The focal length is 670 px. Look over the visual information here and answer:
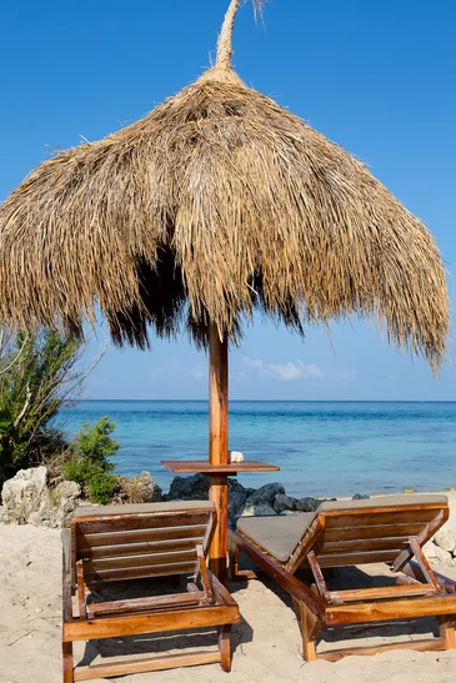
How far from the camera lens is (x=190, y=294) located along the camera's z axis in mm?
3627

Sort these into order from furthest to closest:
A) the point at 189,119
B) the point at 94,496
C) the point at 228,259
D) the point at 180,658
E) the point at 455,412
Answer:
the point at 455,412
the point at 94,496
the point at 189,119
the point at 228,259
the point at 180,658

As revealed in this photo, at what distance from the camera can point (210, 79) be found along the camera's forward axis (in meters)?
4.73

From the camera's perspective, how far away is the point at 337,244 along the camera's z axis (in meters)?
3.87

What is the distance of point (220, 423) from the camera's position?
4325 millimetres

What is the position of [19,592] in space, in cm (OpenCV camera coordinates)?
(-129, 155, 413)

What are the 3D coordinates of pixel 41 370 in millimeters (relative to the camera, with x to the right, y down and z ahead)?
(-1955, 301, 7021)

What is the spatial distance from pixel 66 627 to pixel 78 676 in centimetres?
25

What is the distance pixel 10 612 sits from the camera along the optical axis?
12.4ft

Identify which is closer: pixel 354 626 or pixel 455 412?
pixel 354 626

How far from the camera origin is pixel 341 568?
4690mm

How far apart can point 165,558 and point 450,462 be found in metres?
13.6

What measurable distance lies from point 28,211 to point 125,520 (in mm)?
2149

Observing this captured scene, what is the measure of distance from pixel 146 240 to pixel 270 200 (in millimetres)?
741

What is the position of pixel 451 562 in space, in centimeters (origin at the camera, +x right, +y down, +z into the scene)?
(164, 162, 492)

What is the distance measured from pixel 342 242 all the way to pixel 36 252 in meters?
1.84

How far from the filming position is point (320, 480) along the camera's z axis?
1231cm

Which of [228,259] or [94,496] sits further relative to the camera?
[94,496]

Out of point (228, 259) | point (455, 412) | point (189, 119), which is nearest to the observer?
point (228, 259)

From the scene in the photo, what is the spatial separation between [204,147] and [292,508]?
12.9 ft

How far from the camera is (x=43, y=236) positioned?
404 centimetres

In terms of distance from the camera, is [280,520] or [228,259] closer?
[228,259]

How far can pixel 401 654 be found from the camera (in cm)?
318
